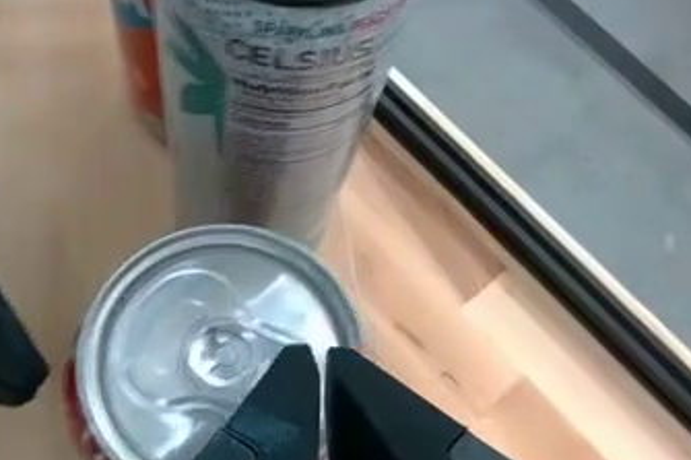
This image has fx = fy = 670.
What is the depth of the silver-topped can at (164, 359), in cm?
12.5
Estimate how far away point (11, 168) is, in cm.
27.2
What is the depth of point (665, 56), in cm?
161.0
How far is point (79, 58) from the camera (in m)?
0.294
